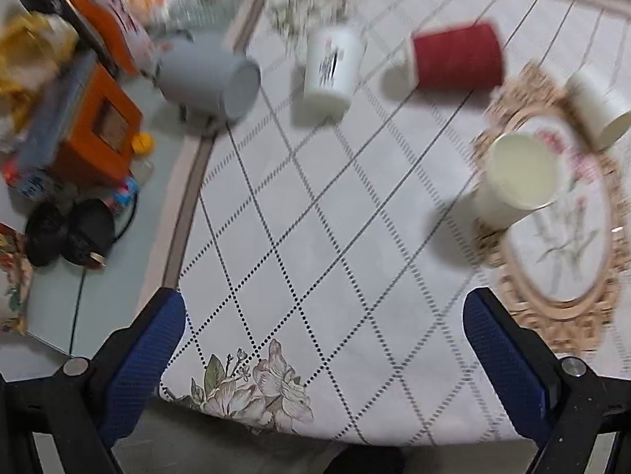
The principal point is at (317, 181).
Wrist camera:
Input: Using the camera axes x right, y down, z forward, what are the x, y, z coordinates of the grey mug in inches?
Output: (-4.8, -4.6, 14.7)
